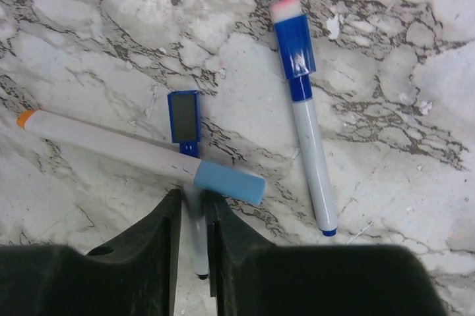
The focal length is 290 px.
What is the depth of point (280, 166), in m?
0.142
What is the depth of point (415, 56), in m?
0.120
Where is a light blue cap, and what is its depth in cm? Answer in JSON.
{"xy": [241, 185], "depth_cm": 13.2}
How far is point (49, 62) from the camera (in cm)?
13.6
